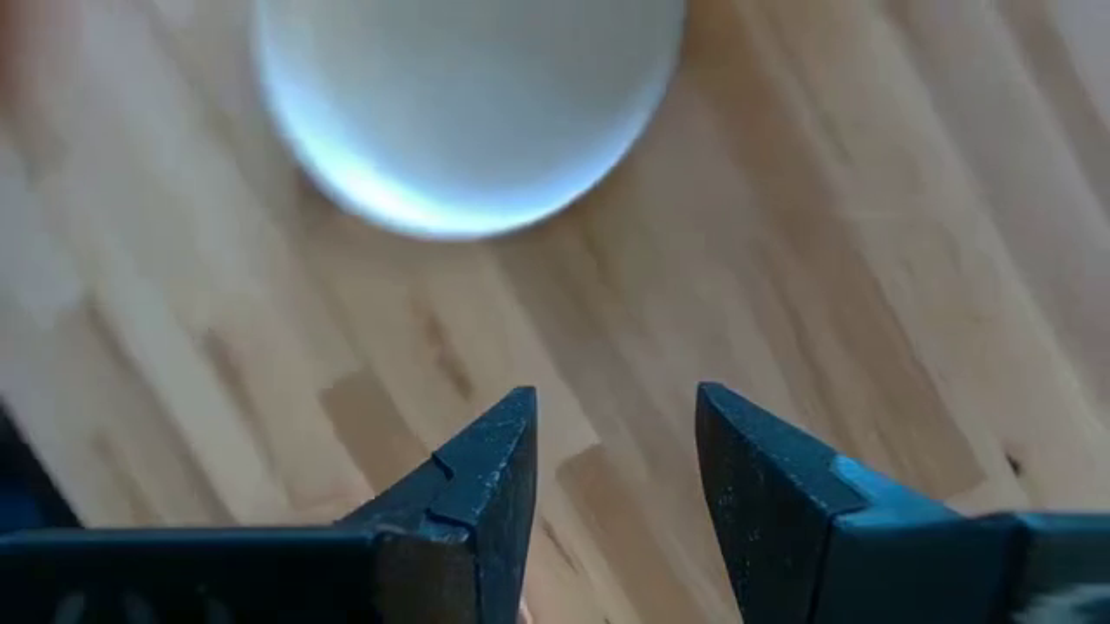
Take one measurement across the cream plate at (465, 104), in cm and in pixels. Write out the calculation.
Real span ≈ 18.4 cm
Edge pixels: (273, 119), (651, 119)
Span in the image = 651 − 273 = 378 px
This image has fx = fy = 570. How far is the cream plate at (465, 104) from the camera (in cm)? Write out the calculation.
Distance = focal length × real span / span in the image = 570 × 18.4 / 378 = 27.7 cm
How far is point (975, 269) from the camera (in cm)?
27.5
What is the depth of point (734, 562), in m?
0.085
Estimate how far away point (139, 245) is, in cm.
32.3
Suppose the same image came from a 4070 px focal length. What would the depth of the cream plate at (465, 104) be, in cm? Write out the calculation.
Distance = focal length × real span / span in the image = 4070 × 18.4 / 378 = 198.1 cm
